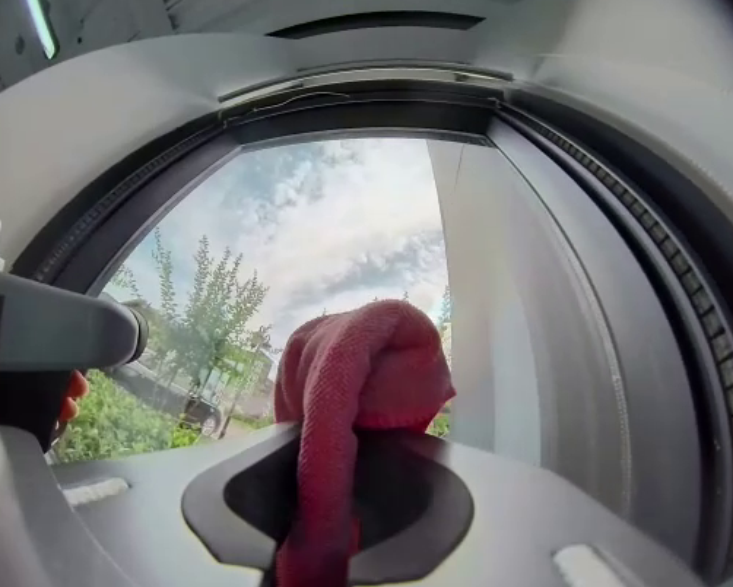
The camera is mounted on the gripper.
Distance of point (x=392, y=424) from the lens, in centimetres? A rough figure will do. It's 7 centimetres away.
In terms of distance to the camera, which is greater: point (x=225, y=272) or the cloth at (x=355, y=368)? Point (x=225, y=272) is the more distant one.
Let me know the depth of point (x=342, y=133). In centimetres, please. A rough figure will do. Point (x=342, y=133) sits about 49 centimetres away.
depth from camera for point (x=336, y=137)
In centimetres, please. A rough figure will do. I'd say 52 centimetres.
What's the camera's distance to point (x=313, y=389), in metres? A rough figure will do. 0.07 metres or so.
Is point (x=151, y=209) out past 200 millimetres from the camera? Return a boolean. true
